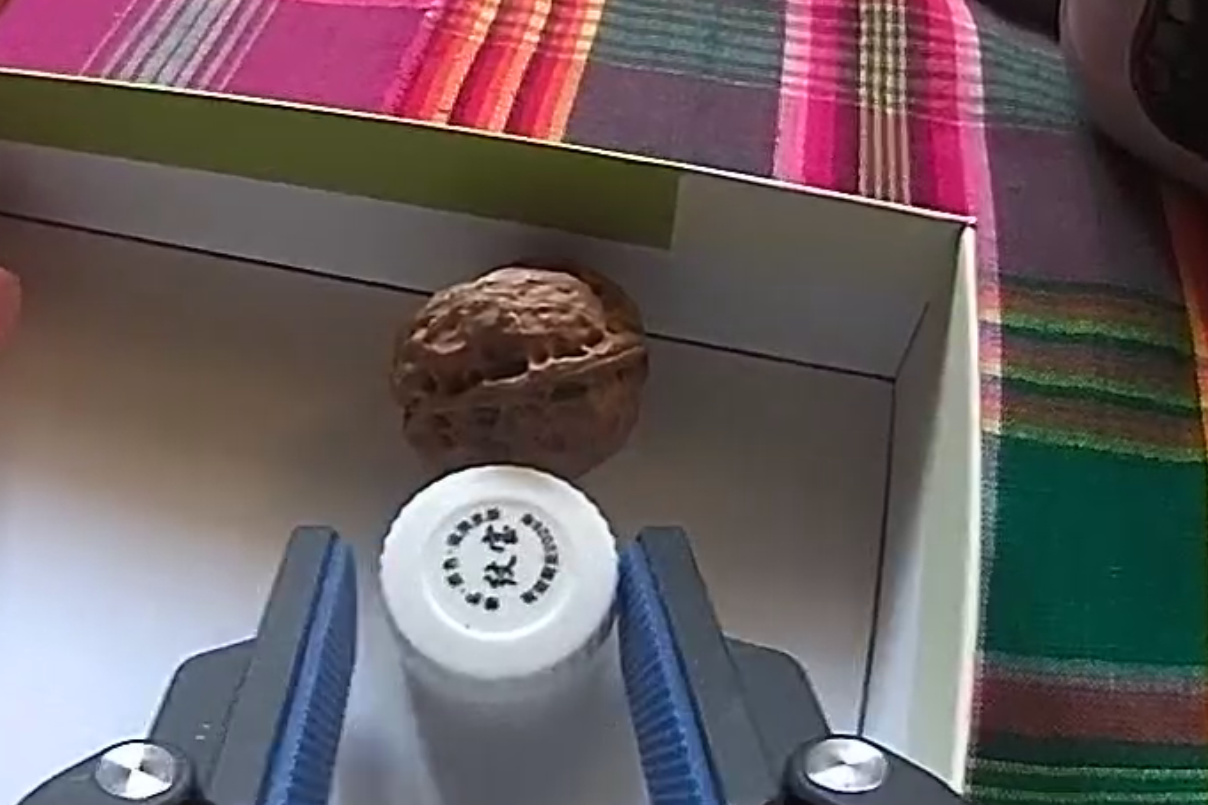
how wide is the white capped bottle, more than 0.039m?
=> no
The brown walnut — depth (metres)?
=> approximately 0.127m
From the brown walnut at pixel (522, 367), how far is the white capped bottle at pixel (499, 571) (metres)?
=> approximately 0.024m
